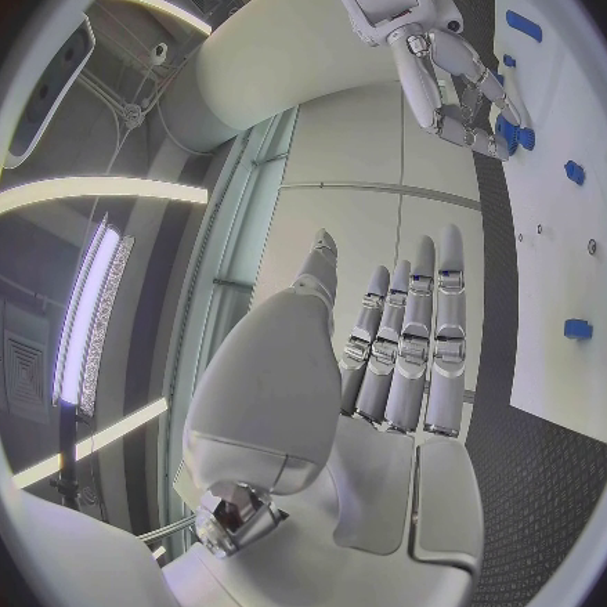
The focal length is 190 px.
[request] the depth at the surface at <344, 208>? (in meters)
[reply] ~1.064 m
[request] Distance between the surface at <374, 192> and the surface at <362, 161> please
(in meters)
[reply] ~0.225 m
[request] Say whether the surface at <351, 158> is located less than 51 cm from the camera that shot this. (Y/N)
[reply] N
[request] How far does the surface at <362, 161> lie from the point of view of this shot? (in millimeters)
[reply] ~1046 mm
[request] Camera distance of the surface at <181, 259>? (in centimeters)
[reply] ~168.3 cm
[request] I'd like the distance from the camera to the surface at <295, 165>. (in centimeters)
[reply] ~130.2 cm
